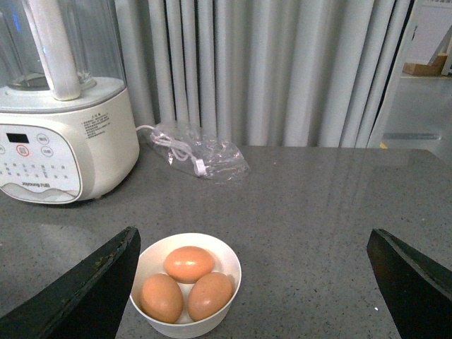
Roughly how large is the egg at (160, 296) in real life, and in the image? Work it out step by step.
Actual span ≈ 4.5 cm
Edge pixels: (141, 290), (183, 304)
Span in the image = √((183 − 141)² + (304 − 290)²) = 44 px
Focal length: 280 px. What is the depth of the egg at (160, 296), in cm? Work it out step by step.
Depth = focal length × actual span / span in the image = 280 × 4.5 / 44 = 28.6 cm
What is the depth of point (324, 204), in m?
0.479
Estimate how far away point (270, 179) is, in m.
0.549
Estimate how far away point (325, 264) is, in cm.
36.5
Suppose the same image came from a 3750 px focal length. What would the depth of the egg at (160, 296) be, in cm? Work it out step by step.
Depth = focal length × actual span / span in the image = 3750 × 4.5 / 44 = 383.5 cm
